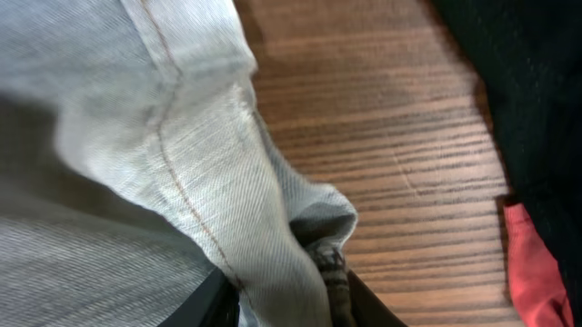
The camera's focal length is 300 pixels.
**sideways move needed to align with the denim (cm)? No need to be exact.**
Left by 5 centimetres

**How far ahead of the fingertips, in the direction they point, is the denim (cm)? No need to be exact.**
3 centimetres

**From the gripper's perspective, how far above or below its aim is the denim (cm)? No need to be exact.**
Up by 6 centimetres

